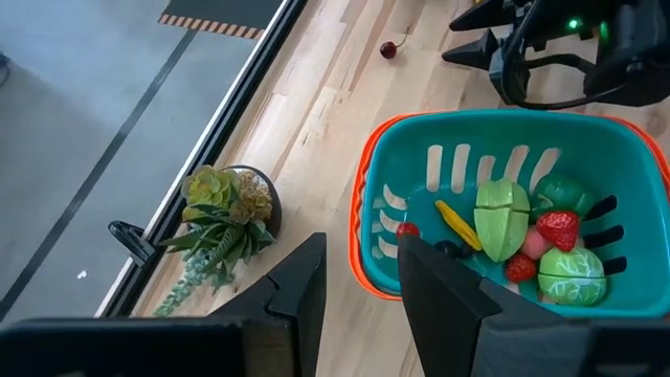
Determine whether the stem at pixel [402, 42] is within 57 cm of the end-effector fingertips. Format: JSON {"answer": true}
